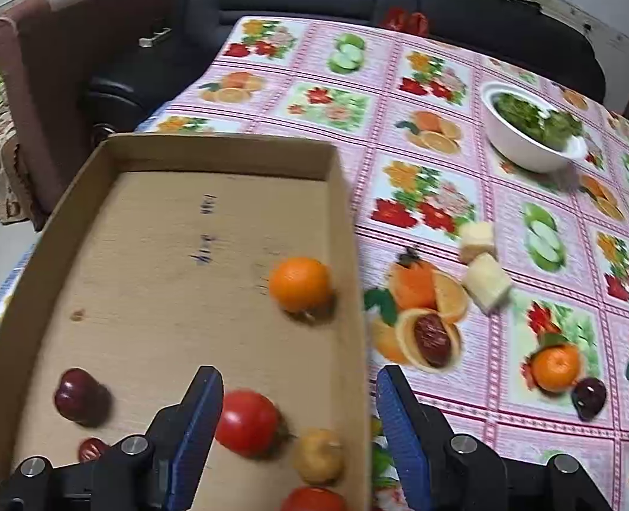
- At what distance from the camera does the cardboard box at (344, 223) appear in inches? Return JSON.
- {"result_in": 9.6}
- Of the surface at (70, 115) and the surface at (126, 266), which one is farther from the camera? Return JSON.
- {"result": "surface at (70, 115)"}
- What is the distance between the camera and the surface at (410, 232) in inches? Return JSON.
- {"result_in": 11.3}
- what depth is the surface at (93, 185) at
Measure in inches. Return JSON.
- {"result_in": 10.3}
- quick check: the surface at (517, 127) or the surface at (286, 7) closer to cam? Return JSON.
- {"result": "surface at (517, 127)"}
